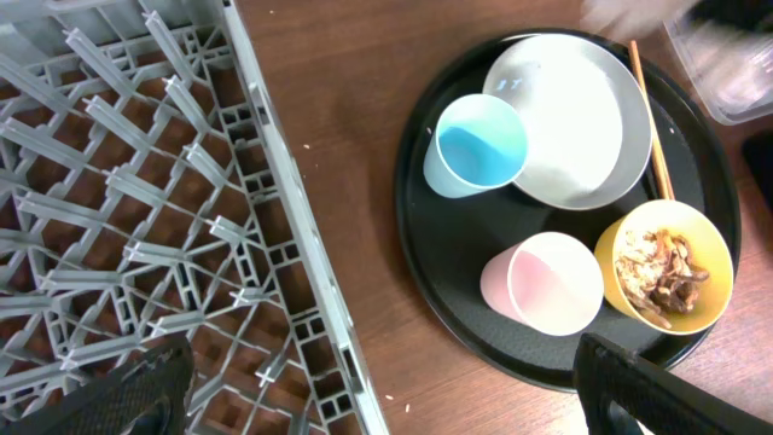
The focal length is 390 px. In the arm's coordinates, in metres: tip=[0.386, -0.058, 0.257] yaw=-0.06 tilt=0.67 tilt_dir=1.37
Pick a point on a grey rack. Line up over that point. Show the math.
Grey rack: pixel (245, 272)
Where the gripper would land: (350, 316)
Gap right in the image: about -0.091 m
Gap up in the image: about 0.036 m
Image right, in the arm's axes = (cos(yaw), sin(yaw)) = (cos(-0.06), sin(-0.06)) = (0.998, -0.060)
Image up, in the arm's axes = (-sin(yaw), cos(yaw)) = (0.060, 0.998)
Move = gap right * image right + gap up * image up = -0.091 * (0.998, -0.060) + 0.036 * (0.060, 0.998) = (-0.089, 0.041) m
Target = tip + move = (0.386, -0.058) + (-0.089, 0.041) = (0.297, -0.017) m
Length of the move = sqrt((-0.089)^2 + 0.041^2) = 0.098 m
Lined up before moving (within 0.02 m)? 0.098 >= 0.02, so no
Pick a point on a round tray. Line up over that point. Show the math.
Round tray: pixel (457, 231)
Where the gripper would land: (350, 316)
Gap right in the image: about 0.099 m
Gap up in the image: about 0.080 m
Image right, in the arm's axes = (cos(yaw), sin(yaw)) = (cos(-0.06), sin(-0.06)) = (0.998, -0.060)
Image up, in the arm's axes = (-sin(yaw), cos(yaw)) = (0.060, 0.998)
Move = gap right * image right + gap up * image up = 0.099 * (0.998, -0.060) + 0.080 * (0.060, 0.998) = (0.104, 0.074) m
Target = tip + move = (0.386, -0.058) + (0.104, 0.074) = (0.490, 0.016) m
Length of the move = sqrt(0.104^2 + 0.074^2) = 0.128 m
Lined up before moving (within 0.02 m)? 0.128 >= 0.02, so no
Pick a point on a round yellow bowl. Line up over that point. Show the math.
Round yellow bowl: pixel (658, 215)
Where the gripper would land: (350, 316)
Gap right in the image: about 0.292 m
Gap up in the image: about 0.097 m
Image right, in the arm's axes = (cos(yaw), sin(yaw)) = (cos(-0.06), sin(-0.06)) = (0.998, -0.060)
Image up, in the arm's axes = (-sin(yaw), cos(yaw)) = (0.060, 0.998)
Move = gap right * image right + gap up * image up = 0.292 * (0.998, -0.060) + 0.097 * (0.060, 0.998) = (0.297, 0.079) m
Target = tip + move = (0.386, -0.058) + (0.297, 0.079) = (0.683, 0.021) m
Length of the move = sqrt(0.297^2 + 0.079^2) = 0.307 m
Lined up before moving (within 0.02 m)? 0.307 >= 0.02, so no
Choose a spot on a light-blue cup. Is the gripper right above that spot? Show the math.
Light-blue cup: pixel (478, 145)
Where the gripper would land: (350, 316)
Gap right in the image: about 0.109 m
Gap up in the image: about 0.152 m
Image right, in the arm's axes = (cos(yaw), sin(yaw)) = (cos(-0.06), sin(-0.06)) = (0.998, -0.060)
Image up, in the arm's axes = (-sin(yaw), cos(yaw)) = (0.060, 0.998)
Move = gap right * image right + gap up * image up = 0.109 * (0.998, -0.060) + 0.152 * (0.060, 0.998) = (0.118, 0.145) m
Target = tip + move = (0.386, -0.058) + (0.118, 0.145) = (0.504, 0.087) m
Length of the move = sqrt(0.118^2 + 0.145^2) = 0.187 m
Lined up (within 0.02 m)? 0.187 >= 0.02, so no
